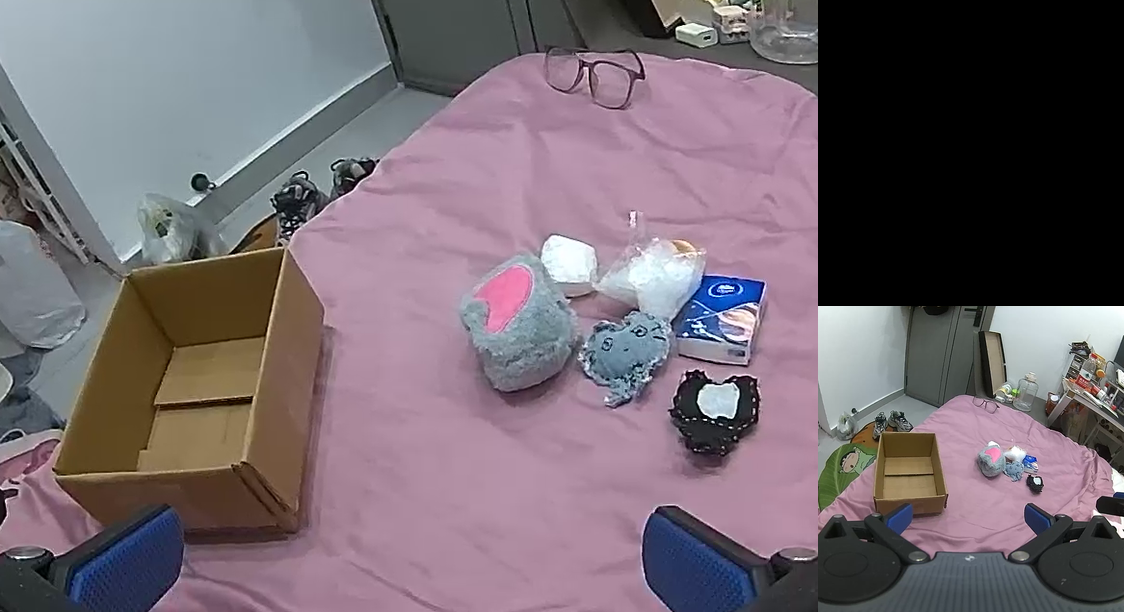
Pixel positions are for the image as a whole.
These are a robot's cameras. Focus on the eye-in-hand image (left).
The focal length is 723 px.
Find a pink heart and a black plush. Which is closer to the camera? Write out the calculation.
Pink heart: pixel (517, 323), depth ≈ 47.2 cm
Black plush: pixel (715, 412), depth ≈ 41.6 cm
Comparison: 41.6 < 47.2
Closer to the camera: black plush
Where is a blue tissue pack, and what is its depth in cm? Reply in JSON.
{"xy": [720, 319], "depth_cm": 46.7}
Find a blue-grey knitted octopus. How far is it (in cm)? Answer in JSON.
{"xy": [624, 357], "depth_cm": 47.8}
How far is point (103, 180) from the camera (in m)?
1.48
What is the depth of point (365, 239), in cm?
68.8
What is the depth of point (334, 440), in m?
0.54
